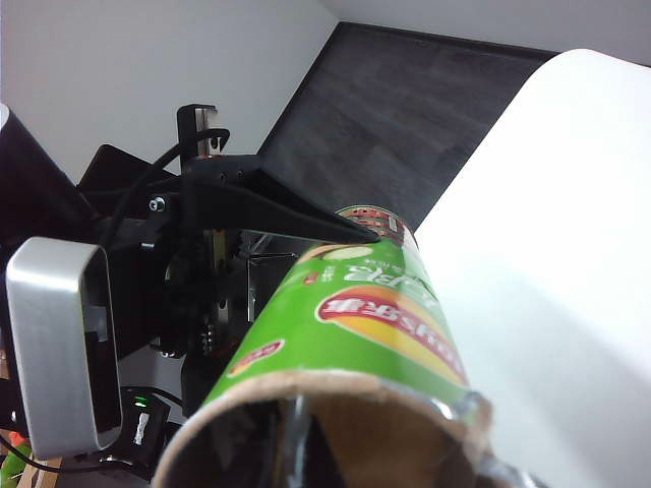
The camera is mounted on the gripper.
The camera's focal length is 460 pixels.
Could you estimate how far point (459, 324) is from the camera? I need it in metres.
0.46 metres

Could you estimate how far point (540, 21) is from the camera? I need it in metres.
1.37 metres

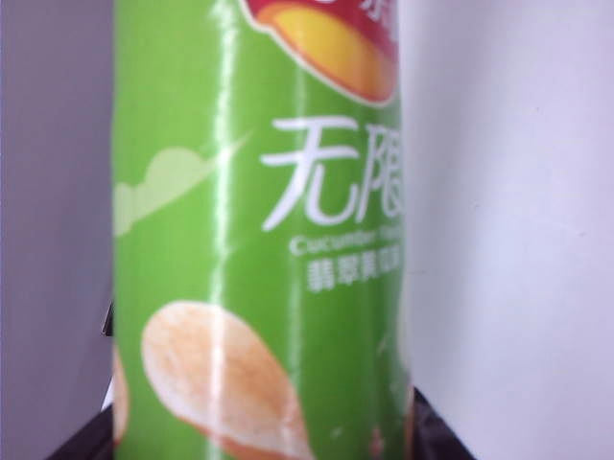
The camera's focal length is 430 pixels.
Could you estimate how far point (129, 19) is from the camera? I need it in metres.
0.08 metres

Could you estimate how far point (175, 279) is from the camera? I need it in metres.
0.07 metres

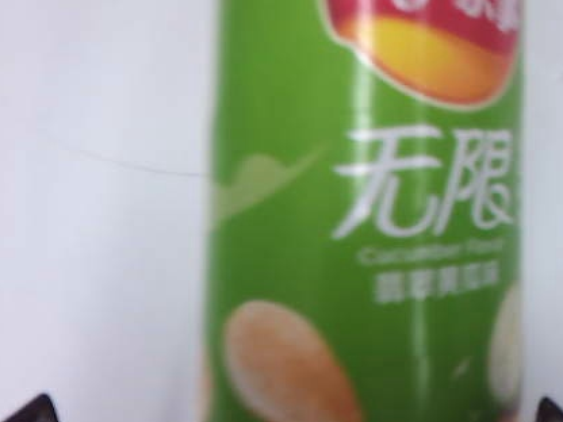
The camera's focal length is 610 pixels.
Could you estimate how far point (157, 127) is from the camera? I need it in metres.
0.20 metres

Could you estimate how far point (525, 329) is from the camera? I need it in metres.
0.17 metres

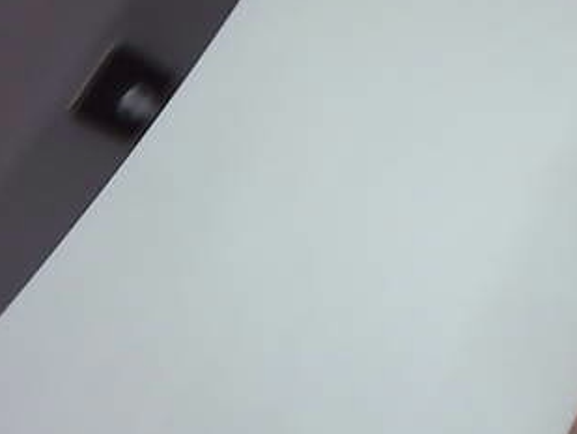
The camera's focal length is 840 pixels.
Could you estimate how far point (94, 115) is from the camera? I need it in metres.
0.98 metres

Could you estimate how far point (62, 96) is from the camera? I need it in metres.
0.93 metres

